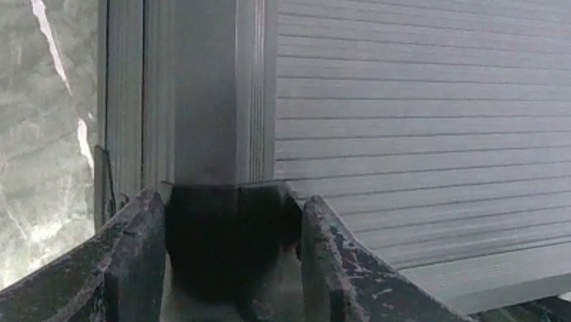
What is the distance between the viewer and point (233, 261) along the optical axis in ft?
0.47

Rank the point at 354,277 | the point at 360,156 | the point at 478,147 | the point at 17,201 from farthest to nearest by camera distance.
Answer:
1. the point at 17,201
2. the point at 478,147
3. the point at 360,156
4. the point at 354,277

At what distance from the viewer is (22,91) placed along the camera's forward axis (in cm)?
20.6

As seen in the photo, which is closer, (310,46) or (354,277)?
(354,277)

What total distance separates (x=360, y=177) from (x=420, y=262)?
0.03 meters

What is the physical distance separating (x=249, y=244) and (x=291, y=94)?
0.120ft

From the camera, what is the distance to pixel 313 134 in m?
0.15

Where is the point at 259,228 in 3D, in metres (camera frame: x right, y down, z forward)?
(-0.006, 0.015, 0.143)

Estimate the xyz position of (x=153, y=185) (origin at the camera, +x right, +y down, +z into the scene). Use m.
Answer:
(-0.032, 0.006, 0.149)

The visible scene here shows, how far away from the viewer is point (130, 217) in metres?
0.12

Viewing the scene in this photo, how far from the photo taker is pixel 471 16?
174 mm

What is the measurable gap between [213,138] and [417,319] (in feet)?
0.24

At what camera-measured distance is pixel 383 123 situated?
162 mm

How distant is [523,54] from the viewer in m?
0.19

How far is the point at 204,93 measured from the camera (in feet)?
0.45

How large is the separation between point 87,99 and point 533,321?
195mm

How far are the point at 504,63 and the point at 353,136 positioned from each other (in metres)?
0.06

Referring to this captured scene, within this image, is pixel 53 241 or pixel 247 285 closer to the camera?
pixel 247 285

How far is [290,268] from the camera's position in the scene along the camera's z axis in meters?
0.15

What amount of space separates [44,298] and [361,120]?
9.6 cm

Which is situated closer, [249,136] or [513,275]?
[249,136]

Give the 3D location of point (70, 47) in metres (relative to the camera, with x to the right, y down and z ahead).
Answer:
(-0.076, -0.040, 0.212)

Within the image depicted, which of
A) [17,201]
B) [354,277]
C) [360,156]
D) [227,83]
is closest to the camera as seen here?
[354,277]
